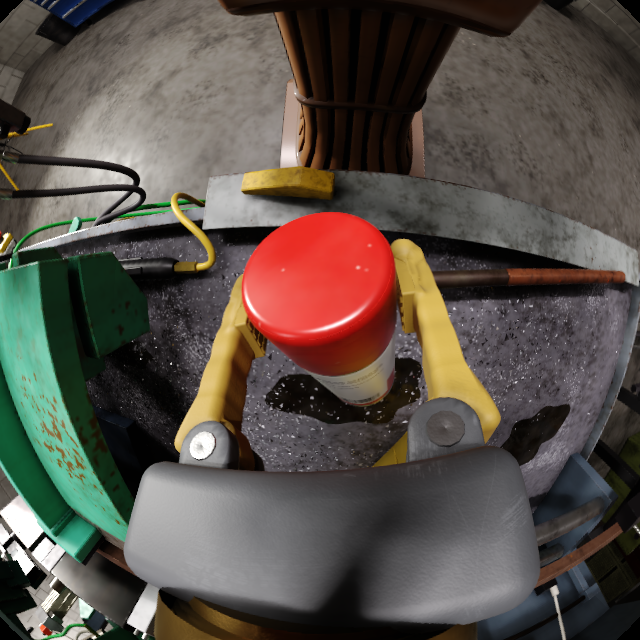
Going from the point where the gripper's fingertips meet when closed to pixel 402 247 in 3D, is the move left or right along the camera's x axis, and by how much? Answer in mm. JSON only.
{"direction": "right", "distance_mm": 33}

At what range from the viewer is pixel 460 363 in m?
0.066

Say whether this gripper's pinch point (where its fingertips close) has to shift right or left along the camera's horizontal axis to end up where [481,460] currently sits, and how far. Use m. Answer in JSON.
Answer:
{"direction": "right", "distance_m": 0.024}

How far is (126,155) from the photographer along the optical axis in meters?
0.853

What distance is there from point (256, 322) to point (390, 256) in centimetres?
5.5

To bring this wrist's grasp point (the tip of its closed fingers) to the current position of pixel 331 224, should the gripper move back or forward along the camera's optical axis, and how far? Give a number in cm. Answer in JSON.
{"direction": "back", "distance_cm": 2.8}

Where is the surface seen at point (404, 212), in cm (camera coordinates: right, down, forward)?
(10.8, -13.7, 30.5)

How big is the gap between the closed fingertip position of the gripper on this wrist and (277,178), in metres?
0.216

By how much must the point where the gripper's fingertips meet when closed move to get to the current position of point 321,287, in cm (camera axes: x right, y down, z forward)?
(-0.3, 0.9, -4.1)

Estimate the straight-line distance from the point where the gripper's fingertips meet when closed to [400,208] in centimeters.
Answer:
23.2

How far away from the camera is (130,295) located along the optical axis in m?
0.274

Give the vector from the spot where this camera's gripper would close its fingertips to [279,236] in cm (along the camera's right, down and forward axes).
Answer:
(-2.1, -1.6, -2.3)

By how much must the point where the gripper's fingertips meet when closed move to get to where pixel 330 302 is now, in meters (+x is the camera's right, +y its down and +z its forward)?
(0.000, 0.014, -0.045)

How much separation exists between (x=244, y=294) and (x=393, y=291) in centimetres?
5.8

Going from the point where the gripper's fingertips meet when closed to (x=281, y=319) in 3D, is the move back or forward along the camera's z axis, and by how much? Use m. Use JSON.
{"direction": "back", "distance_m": 0.042}

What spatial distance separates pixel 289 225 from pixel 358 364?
2.74 inches

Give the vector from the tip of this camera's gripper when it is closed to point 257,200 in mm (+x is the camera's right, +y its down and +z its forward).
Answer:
(-86, -137, 182)

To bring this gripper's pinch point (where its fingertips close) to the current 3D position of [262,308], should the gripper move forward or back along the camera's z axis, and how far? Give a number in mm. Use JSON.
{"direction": "back", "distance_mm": 38}

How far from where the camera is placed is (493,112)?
2.298ft

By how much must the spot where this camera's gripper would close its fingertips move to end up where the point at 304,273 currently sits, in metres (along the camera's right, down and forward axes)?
(-0.010, 0.003, -0.036)
